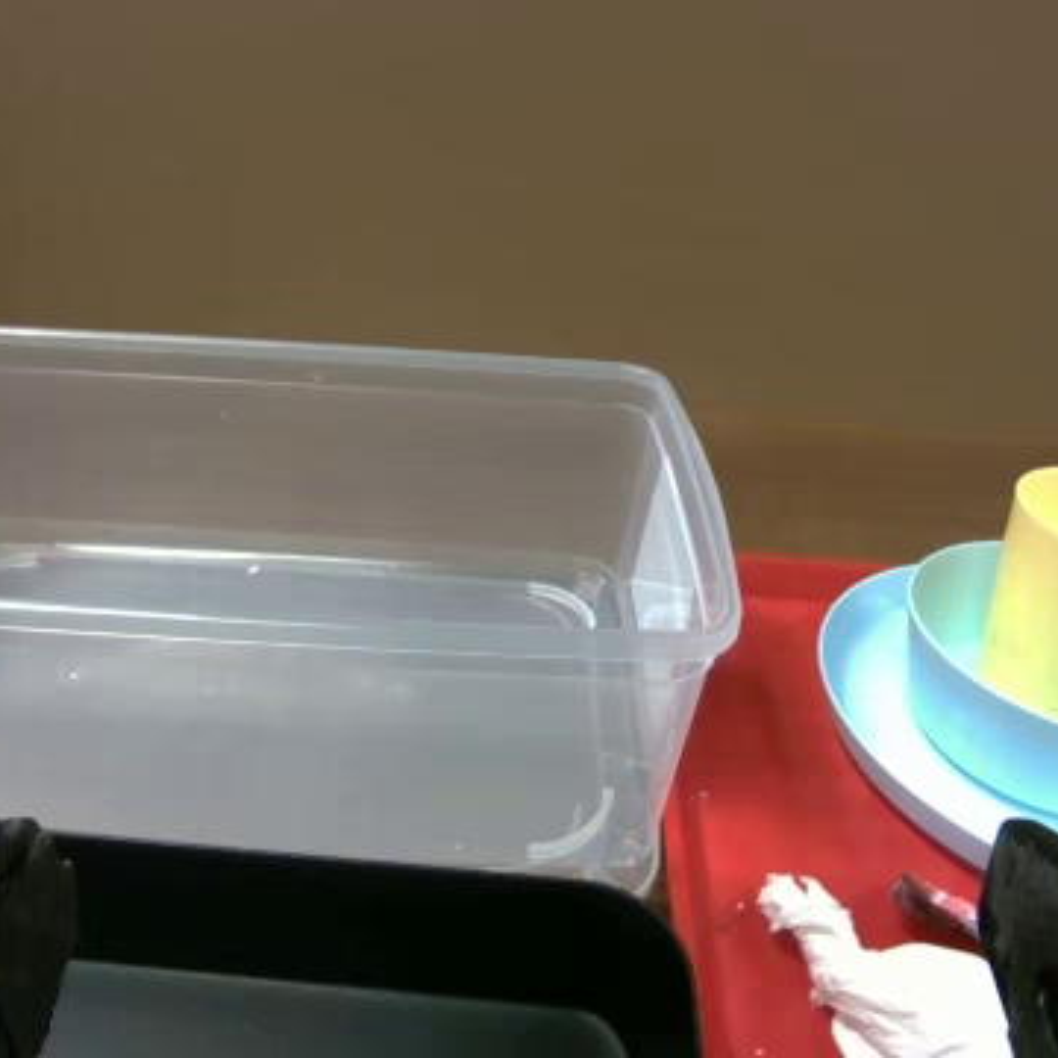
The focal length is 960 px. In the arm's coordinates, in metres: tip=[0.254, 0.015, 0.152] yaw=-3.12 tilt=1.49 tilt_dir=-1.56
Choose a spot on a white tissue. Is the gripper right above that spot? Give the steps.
White tissue: pixel (909, 994)
Spot straight below the gripper: below the image
Error right in the image ≈ 0.107 m
Error up in the image ≈ 0.080 m
Image right, in the arm's axes = (cos(yaw), sin(yaw)) = (cos(-3.12), sin(-3.12)) = (-1.000, -0.022)
Image up, in the arm's axes = (-sin(yaw), cos(yaw)) = (0.022, -1.000)
Move = error right · image right + error up · image up = 0.107 · (-1.000, -0.022) + 0.080 · (0.022, -1.000) = (-0.105, -0.082) m
Target = tip + move = (0.254, 0.015) + (-0.105, -0.082) = (0.149, -0.067) m
Length of the move = √((-0.105)² + (-0.082)²) = 0.133 m
Lined up (within 0.02 m)? 0.133 ≥ 0.02, so no
